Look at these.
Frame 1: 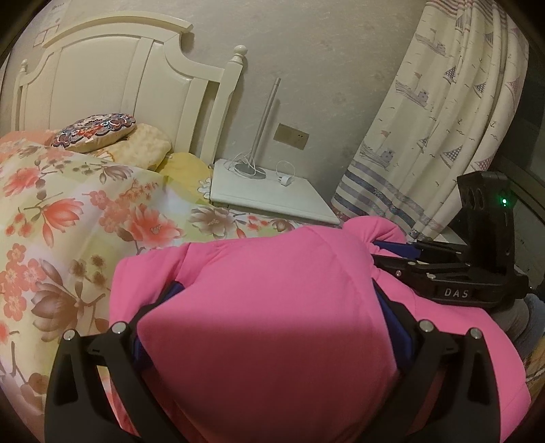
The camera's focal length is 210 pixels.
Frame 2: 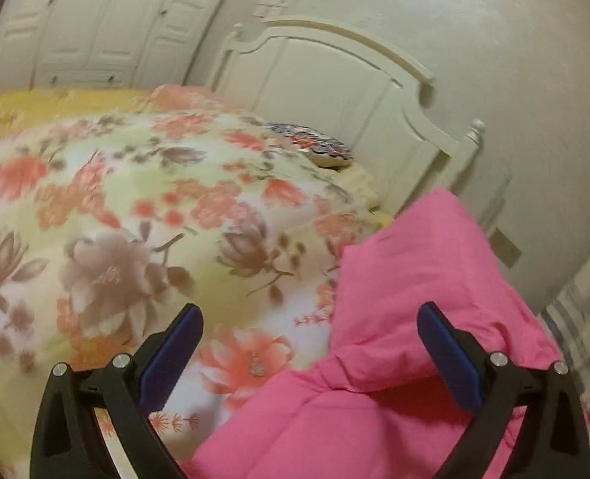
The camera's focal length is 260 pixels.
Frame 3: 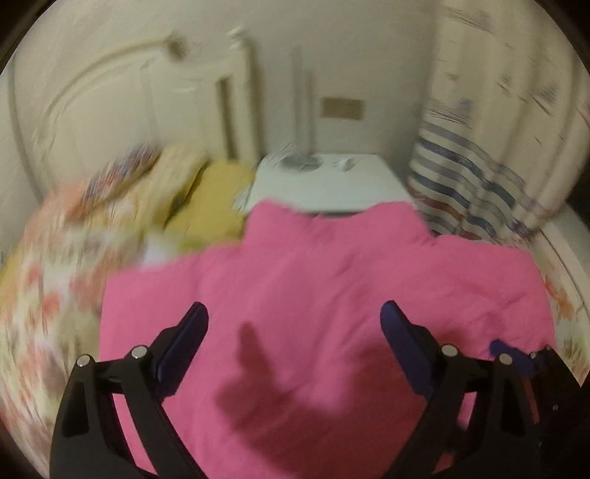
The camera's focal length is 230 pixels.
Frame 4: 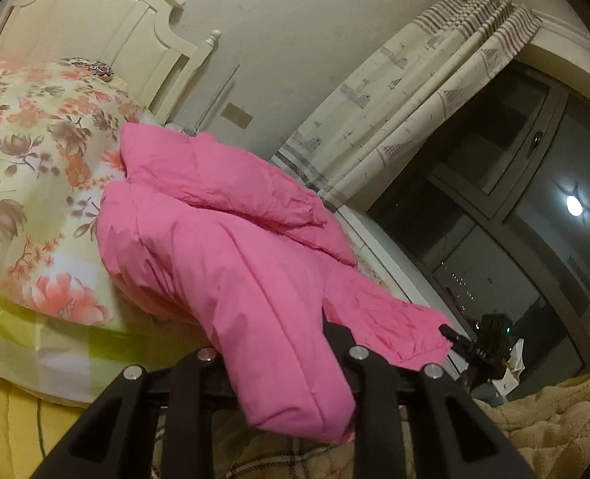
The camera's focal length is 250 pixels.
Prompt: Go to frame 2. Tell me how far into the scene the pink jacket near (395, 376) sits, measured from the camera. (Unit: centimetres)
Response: 12.1

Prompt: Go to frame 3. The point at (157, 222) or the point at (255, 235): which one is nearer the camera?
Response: point at (255, 235)

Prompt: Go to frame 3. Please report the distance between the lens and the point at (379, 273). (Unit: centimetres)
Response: 16.3

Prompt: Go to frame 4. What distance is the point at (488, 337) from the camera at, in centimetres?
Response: 36.1

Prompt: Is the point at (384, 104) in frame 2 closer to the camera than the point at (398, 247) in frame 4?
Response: yes

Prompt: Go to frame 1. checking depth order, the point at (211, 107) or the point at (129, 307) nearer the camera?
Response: point at (129, 307)

